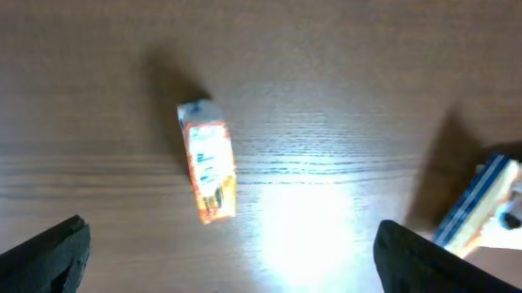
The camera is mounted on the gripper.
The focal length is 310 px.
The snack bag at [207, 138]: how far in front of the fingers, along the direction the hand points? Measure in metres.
0.098
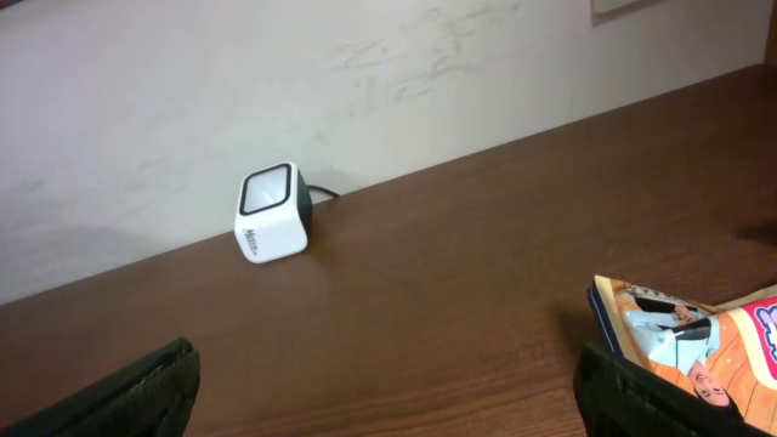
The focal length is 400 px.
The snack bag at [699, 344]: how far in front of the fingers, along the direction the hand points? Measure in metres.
0.083
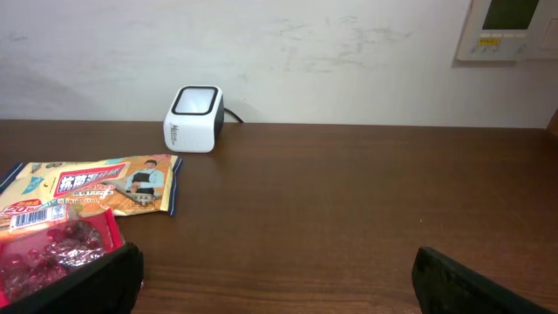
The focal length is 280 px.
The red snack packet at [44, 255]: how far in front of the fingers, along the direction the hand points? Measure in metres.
0.119
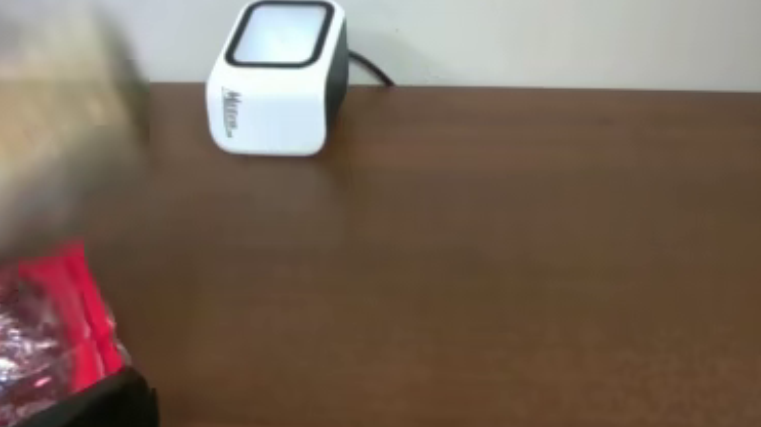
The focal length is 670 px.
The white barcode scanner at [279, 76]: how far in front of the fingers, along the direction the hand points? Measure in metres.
0.399
